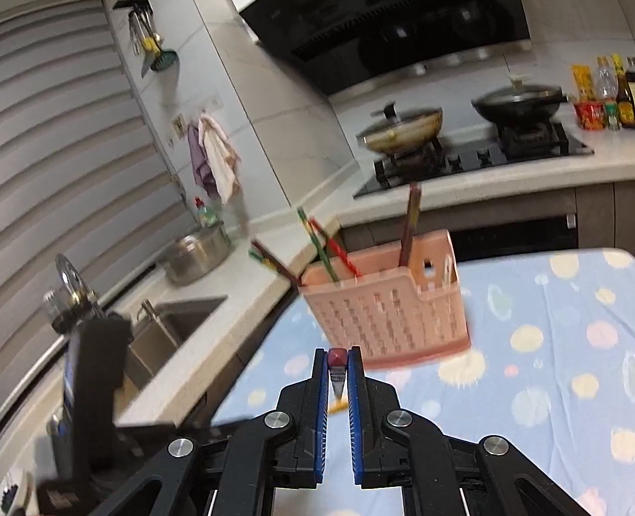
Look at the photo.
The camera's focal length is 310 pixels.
Input: i need the depth for the spot at column 294, row 247
[mm] Roughly is fine.
Output: 800 mm
Input: i need the depth for the spot at column 342, row 337
[mm] Roughly is fine.
Output: 390 mm
Input: i need the depth for the spot at column 320, row 155
[mm] Roughly is fine.
Output: 1166 mm
Input: i need the depth for the spot at column 567, row 247
[mm] Roughly is fine.
Output: 634 mm
Input: i need the depth for the spot at column 425, row 376
[mm] Roughly is fine.
Output: 350 mm
Input: i need the depth for the spot at column 308, row 463
[mm] Roughly is fine.
Output: 62 mm
Input: please estimate depth for the spot at column 514, row 288
[mm] Roughly is fine.
Output: 400 mm
